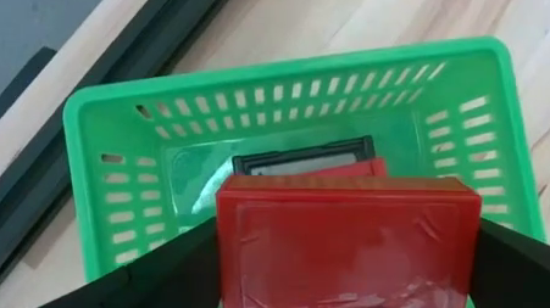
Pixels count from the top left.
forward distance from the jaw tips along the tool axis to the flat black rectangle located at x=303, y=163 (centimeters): 6.7
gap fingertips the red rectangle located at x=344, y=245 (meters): 0.017
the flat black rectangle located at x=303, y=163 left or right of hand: left
